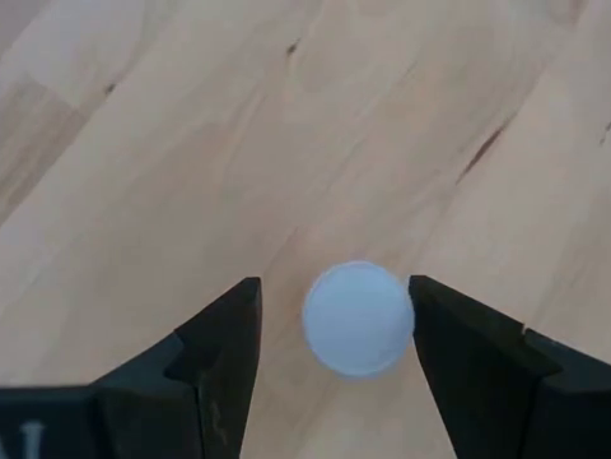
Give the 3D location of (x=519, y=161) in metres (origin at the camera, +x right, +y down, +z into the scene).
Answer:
(0.086, -0.027, 0.165)

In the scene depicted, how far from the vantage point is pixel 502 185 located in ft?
0.54

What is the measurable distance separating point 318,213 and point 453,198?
5.4cm

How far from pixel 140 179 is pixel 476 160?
0.440 feet

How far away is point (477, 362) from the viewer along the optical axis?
0.252ft

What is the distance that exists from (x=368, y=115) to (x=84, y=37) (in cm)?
12.4

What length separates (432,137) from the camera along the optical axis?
0.545 ft

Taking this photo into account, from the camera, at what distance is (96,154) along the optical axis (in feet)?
0.54

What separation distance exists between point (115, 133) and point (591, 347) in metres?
0.20

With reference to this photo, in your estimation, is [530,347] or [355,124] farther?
[355,124]

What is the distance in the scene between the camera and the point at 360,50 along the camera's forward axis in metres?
0.17

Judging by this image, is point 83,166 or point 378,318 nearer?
point 378,318

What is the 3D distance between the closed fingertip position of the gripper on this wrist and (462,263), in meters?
0.07

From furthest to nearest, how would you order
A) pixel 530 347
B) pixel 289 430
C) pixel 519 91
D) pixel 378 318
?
pixel 519 91 > pixel 289 430 > pixel 378 318 > pixel 530 347

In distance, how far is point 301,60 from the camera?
0.558 ft

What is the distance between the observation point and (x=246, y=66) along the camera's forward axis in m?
0.17

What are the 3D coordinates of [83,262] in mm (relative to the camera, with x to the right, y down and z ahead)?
(-86, 12, 157)

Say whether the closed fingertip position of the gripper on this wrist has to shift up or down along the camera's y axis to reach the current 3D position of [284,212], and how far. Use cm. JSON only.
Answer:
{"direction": "up", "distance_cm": 2.4}

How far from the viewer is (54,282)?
0.511ft

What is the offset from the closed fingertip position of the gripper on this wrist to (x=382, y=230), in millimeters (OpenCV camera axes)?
(20, -17, 51)

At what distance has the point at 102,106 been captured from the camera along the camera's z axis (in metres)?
0.17

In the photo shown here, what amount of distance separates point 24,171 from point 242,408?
14.0 centimetres

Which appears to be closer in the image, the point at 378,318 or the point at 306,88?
the point at 378,318

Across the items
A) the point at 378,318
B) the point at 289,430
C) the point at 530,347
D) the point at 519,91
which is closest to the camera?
the point at 530,347

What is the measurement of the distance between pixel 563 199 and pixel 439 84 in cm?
6.7

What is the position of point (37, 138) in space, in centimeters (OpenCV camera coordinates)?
(-10.9, -3.7, 16.4)

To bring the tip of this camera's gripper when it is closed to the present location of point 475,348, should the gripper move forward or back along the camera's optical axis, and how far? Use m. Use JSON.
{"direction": "back", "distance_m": 0.032}
